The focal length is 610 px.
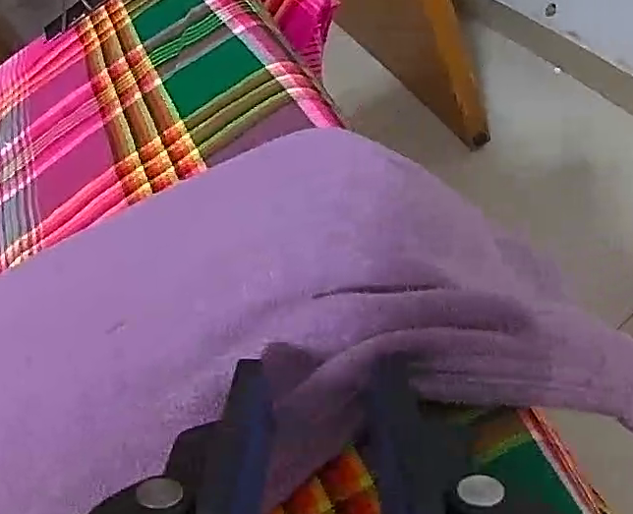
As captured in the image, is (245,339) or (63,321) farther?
(63,321)

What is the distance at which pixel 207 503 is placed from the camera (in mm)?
78

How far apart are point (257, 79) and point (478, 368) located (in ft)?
0.435

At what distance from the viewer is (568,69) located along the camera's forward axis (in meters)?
1.017

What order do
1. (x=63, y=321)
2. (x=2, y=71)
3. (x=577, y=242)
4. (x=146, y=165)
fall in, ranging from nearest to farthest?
(x=63, y=321), (x=146, y=165), (x=2, y=71), (x=577, y=242)

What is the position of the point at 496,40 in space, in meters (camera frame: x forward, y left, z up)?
(1.139, -0.371, 0.439)

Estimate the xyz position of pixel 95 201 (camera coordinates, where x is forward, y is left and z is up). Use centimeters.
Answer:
(20.3, 7.8, 1.9)

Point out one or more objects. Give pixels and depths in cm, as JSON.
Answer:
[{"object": "garment", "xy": [128, 344], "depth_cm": 14.3}]

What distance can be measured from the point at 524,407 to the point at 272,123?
0.116 metres

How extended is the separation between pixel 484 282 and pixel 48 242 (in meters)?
0.152

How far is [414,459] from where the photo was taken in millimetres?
85

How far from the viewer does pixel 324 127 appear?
7.00 inches

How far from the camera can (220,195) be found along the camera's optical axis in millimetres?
160

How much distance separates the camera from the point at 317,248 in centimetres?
13.7

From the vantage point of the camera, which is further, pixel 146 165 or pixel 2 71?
pixel 2 71

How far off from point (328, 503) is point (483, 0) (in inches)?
48.18

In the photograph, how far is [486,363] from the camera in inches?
4.59

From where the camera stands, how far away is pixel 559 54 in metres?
1.009
